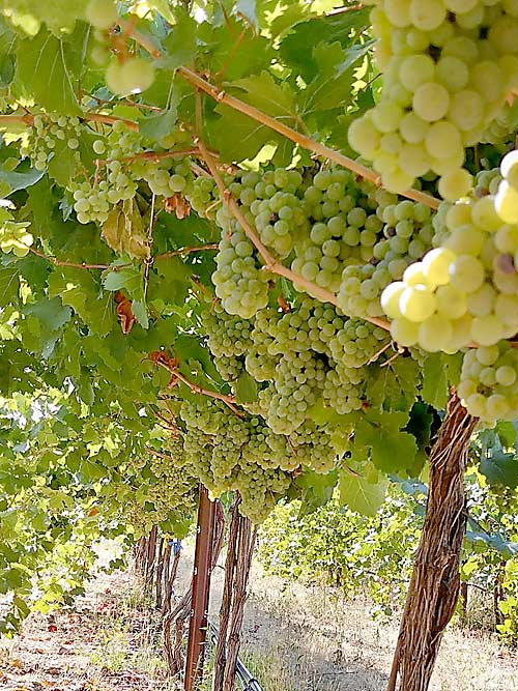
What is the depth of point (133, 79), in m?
0.58
